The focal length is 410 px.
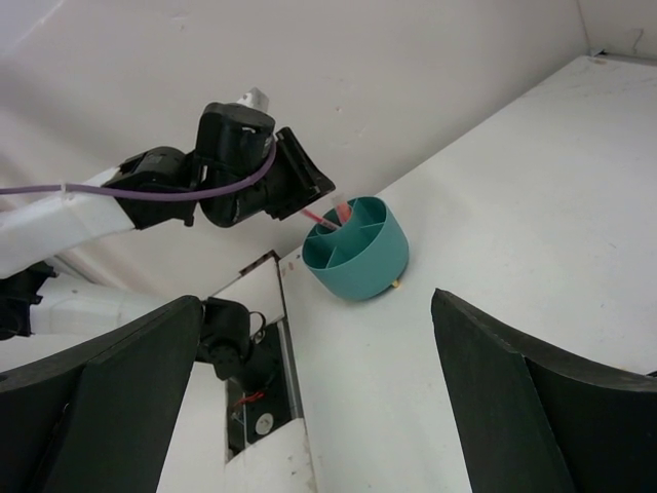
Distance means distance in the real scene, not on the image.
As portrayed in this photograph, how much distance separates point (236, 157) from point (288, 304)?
0.364 metres

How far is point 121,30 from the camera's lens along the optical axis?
632 millimetres

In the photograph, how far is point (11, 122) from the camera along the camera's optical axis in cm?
67.2

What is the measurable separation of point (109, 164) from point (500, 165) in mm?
681

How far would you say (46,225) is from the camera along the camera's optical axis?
16.08 inches

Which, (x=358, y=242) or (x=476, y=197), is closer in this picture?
(x=358, y=242)

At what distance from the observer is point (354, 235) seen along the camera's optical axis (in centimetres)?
57.2

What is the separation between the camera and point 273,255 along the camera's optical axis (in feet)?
2.847

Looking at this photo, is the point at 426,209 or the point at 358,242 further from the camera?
the point at 426,209

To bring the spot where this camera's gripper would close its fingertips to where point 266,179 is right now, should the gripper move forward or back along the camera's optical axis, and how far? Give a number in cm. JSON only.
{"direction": "forward", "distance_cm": 29.6}

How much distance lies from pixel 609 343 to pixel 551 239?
0.508 ft

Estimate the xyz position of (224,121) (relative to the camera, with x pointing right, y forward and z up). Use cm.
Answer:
(-10.2, 38.7, 12.2)

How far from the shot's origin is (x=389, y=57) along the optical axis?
2.350ft

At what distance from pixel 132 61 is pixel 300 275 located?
0.456 m

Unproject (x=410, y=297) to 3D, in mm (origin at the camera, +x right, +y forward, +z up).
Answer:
(111, 566, -67)

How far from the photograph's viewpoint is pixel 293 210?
493mm

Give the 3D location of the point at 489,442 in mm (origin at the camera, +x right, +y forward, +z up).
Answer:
(38, 97, -46)

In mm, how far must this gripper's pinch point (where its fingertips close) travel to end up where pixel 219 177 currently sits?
297

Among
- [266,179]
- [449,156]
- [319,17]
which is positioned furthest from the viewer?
[449,156]

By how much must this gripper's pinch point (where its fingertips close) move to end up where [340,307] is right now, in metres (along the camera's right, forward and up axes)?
(0.020, 0.485, -0.072)

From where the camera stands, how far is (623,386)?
61 mm

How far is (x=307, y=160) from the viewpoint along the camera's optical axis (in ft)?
1.667

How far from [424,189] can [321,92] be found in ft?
0.830

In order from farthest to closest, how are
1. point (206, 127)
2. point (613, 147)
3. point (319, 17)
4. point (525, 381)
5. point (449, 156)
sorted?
point (449, 156) → point (319, 17) → point (613, 147) → point (206, 127) → point (525, 381)

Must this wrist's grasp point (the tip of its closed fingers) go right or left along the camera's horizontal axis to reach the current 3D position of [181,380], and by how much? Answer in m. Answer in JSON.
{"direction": "left", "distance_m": 0.043}

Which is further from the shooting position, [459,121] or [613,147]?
[459,121]

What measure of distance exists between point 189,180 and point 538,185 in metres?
0.470
